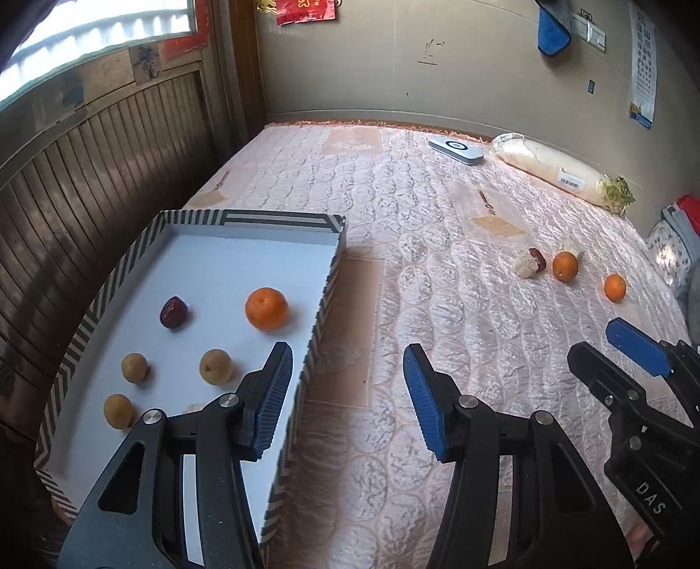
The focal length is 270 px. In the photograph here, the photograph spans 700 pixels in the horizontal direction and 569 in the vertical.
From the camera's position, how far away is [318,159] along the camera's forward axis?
389mm

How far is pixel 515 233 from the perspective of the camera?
27.5 centimetres

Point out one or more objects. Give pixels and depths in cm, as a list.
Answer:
- dark red date (173,312): 18.9 cm
- striped-rim tray (330,276): 19.0 cm

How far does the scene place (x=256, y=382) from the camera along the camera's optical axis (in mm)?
88

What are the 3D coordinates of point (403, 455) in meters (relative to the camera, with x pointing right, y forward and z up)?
(0.035, 0.141, -0.105)

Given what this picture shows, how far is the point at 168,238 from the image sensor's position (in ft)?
0.880

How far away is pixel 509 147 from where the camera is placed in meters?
0.373

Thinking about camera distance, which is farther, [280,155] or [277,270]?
[280,155]

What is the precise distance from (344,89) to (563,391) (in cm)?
79.2

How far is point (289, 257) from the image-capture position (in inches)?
9.71

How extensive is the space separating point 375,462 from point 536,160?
0.504 meters

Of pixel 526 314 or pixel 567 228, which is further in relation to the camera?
pixel 567 228

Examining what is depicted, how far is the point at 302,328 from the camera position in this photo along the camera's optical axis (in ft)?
0.653

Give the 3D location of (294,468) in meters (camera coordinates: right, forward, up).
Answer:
(-0.032, 0.136, -0.112)

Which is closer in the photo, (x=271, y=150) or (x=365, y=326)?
(x=365, y=326)

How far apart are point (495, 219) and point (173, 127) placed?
0.577m

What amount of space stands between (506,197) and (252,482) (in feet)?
1.430

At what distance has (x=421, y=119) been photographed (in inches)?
25.17
